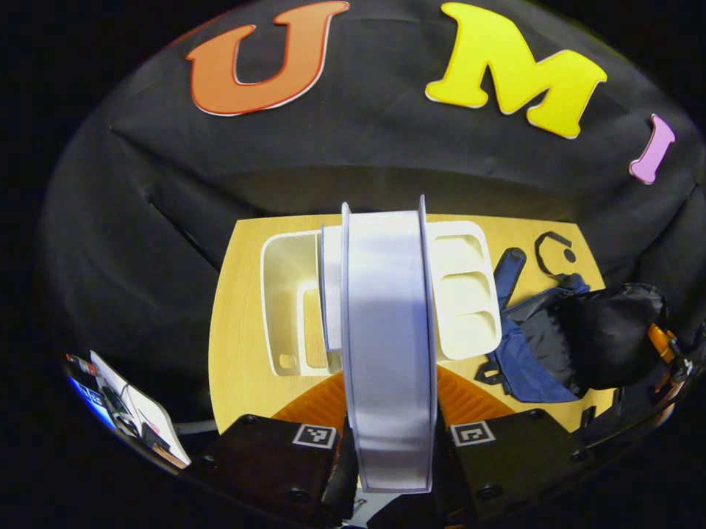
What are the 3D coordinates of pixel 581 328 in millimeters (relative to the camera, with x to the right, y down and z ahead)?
(466, 157, 292)

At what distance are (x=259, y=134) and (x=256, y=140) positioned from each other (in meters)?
0.018

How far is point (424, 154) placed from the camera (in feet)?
1.234

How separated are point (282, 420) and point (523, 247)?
25.36 inches

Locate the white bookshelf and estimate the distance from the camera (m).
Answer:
[466,294], 0.292 m

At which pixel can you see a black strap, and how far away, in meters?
[540,256], 0.463 meters

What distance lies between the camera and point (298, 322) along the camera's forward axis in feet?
1.385

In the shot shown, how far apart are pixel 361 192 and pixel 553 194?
494 mm

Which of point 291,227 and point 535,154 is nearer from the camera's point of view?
point 535,154

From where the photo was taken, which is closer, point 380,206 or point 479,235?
point 479,235

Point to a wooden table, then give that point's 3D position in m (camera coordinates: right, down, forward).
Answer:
(242,353), at (-0.236, 0.200, 0.410)

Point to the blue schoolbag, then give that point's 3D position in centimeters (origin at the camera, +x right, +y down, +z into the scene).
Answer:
(521, 360), at (32.5, 22.2, 33.8)

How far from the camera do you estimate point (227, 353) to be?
0.409 metres

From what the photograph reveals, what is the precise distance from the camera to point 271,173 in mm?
427

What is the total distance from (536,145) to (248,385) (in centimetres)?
79.7

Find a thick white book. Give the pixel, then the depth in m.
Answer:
(387, 345), 0.098 m

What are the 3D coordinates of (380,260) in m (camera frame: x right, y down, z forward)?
(0.013, -0.002, 0.111)

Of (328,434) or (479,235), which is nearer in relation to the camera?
(328,434)

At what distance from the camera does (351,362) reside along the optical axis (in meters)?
0.099

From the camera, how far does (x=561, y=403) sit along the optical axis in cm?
27.1

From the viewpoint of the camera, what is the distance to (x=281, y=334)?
0.341 metres

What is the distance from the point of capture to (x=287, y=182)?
1.497 ft
